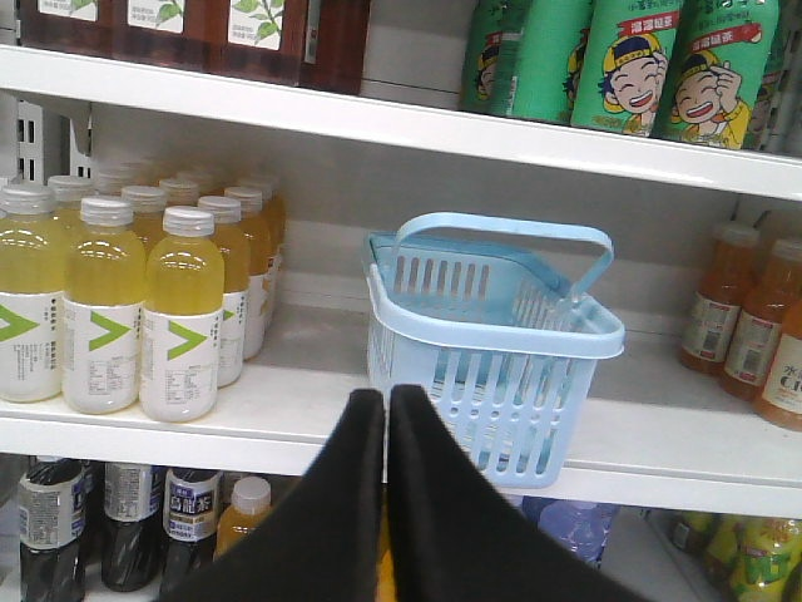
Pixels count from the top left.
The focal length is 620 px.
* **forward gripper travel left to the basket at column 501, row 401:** 31 cm
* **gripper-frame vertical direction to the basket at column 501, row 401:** down
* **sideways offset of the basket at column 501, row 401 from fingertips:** 10 cm right
